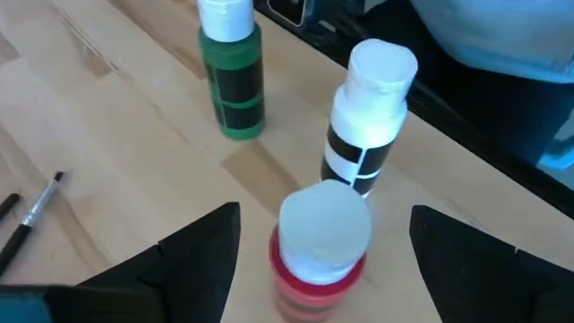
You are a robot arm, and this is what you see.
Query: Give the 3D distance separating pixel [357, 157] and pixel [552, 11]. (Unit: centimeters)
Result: 44.6 cm.
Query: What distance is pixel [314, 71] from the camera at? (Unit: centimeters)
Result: 27.1 cm.
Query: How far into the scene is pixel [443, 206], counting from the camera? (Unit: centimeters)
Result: 20.5 cm.
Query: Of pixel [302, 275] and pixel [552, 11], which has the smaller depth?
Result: Pixel [302, 275].
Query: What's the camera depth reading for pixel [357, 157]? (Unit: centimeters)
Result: 16.1 cm.
